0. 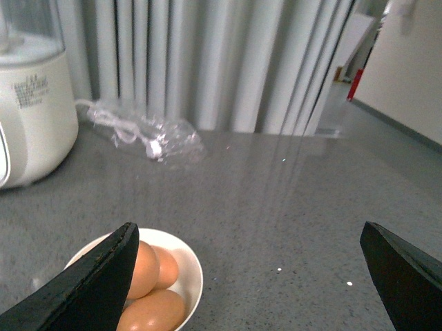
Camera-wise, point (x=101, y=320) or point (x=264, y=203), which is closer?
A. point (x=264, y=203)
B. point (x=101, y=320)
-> B
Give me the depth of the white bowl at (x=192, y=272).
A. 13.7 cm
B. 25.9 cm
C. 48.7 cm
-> B
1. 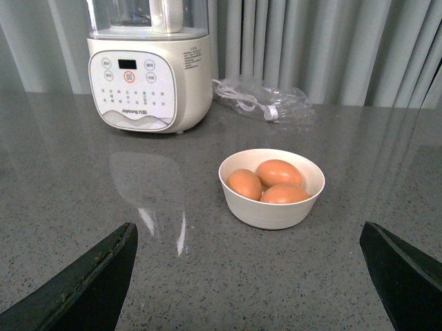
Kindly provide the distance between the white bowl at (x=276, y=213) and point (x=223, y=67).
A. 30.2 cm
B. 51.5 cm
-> B
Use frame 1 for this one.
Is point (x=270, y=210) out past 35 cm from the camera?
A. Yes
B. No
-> B
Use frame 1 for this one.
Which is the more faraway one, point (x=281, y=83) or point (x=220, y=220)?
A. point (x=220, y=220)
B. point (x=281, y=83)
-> B
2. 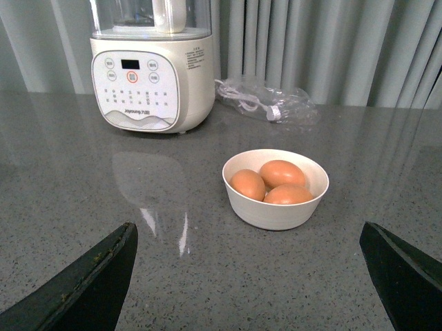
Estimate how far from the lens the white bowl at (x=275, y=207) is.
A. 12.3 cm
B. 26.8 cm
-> B
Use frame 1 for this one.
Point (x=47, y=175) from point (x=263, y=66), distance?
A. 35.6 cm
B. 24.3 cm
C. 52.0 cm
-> C
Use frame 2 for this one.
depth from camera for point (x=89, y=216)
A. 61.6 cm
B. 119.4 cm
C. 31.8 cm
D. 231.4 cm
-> C
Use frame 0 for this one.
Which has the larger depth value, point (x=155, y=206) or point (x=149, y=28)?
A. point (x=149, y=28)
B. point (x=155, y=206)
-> A
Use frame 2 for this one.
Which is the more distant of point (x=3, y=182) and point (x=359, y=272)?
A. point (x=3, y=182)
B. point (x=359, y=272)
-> A
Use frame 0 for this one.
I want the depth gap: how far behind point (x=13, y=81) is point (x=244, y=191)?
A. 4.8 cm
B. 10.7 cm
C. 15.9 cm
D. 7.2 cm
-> C
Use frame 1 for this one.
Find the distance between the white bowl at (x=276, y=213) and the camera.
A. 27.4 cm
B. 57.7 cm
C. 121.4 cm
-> A
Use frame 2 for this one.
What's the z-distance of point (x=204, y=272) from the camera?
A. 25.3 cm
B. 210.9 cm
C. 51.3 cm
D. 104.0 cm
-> A
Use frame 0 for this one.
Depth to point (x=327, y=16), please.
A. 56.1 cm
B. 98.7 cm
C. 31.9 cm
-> A
